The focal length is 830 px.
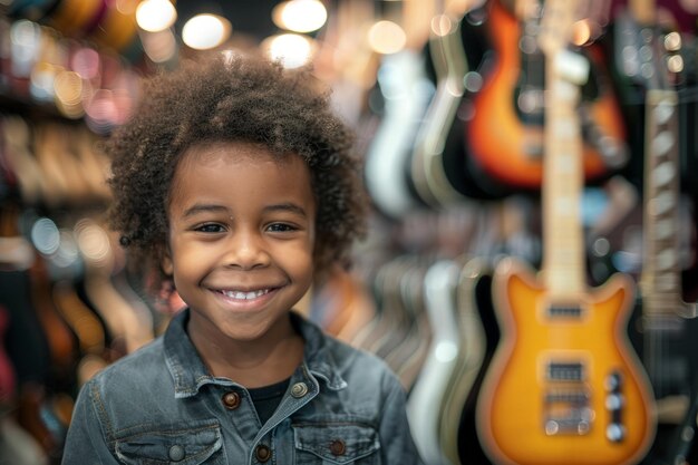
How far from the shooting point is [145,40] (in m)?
3.58

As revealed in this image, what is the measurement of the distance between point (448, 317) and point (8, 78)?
1589mm

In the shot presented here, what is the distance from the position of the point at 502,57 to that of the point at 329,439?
1284 mm

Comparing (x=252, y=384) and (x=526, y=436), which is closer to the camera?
(x=252, y=384)

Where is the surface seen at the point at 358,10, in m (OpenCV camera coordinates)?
(0.05, -1.10, 4.11)

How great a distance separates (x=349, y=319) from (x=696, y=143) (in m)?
1.65

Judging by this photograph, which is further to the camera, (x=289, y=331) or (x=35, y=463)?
(x=35, y=463)

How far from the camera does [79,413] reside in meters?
1.28

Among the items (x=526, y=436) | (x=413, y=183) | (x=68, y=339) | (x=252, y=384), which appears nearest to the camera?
(x=252, y=384)

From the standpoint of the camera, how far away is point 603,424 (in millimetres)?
1991

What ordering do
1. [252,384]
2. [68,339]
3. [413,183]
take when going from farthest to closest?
[68,339], [413,183], [252,384]

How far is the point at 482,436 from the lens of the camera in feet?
6.68

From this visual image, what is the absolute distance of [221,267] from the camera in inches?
48.6

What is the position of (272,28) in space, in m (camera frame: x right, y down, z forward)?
(-0.48, -1.28, 5.22)

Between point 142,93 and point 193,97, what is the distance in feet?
0.65

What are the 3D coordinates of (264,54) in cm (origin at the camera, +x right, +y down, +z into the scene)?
(-15, -33, 152)

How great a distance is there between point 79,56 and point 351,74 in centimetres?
112

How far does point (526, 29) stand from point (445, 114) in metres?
0.31

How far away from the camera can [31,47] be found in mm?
2775

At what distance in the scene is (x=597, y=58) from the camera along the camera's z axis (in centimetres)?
215

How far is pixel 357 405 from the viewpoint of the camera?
137cm

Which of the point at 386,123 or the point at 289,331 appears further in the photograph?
the point at 386,123

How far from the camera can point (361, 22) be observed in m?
4.00
